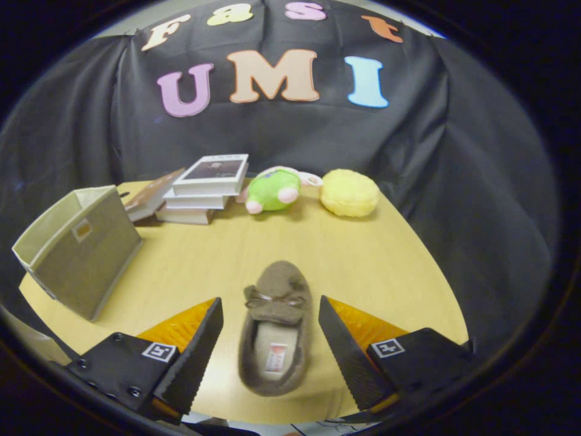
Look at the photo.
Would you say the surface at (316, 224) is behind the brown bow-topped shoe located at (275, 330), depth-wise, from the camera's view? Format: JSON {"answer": true}
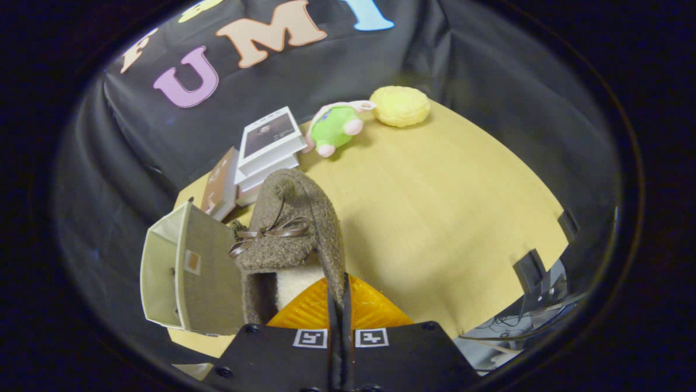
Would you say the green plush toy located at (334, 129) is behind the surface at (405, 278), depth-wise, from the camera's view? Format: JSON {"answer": true}
